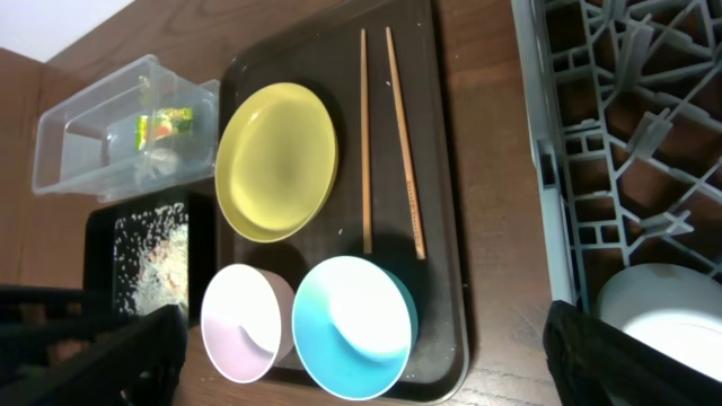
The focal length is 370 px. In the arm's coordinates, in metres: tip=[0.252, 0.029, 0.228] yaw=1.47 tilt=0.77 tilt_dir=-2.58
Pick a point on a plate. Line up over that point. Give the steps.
Plate: pixel (276, 161)
Going straight down, the gripper lands at: (508, 283)
Offset right in the picture: about -0.252 m
Offset up in the picture: about 0.132 m
Picture right, in the arm's axes = (cos(yaw), sin(yaw)) = (cos(1.47), sin(1.47)) = (0.101, 0.995)
Picture up, in the arm's axes = (-sin(yaw), cos(yaw)) = (-0.995, 0.101)
Move = offset right * picture right + offset up * picture up = -0.252 * (0.101, 0.995) + 0.132 * (-0.995, 0.101) = (-0.157, -0.237) m
Target = tip + move = (0.252, 0.029) + (-0.157, -0.237) = (0.095, -0.208) m
Distance to move = sqrt((-0.157)^2 + (-0.237)^2) = 0.284 m
Lined up already (within 0.02 m)? 0.284 >= 0.02, so no
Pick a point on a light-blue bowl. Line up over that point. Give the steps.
Light-blue bowl: pixel (354, 309)
Going straight down, the gripper lands at: (508, 283)
Offset right in the picture: about -0.143 m
Offset up in the picture: about -0.031 m
Picture right, in the arm's axes = (cos(yaw), sin(yaw)) = (cos(1.47), sin(1.47)) = (0.101, 0.995)
Picture up, in the arm's axes = (-sin(yaw), cos(yaw)) = (-0.995, 0.101)
Move = offset right * picture right + offset up * picture up = -0.143 * (0.101, 0.995) + (-0.031) * (-0.995, 0.101) = (0.016, -0.145) m
Target = tip + move = (0.252, 0.029) + (0.016, -0.145) = (0.268, -0.116) m
Distance to move = sqrt(0.016^2 + (-0.145)^2) = 0.146 m
Lined up already (within 0.02 m)? 0.146 >= 0.02, so no
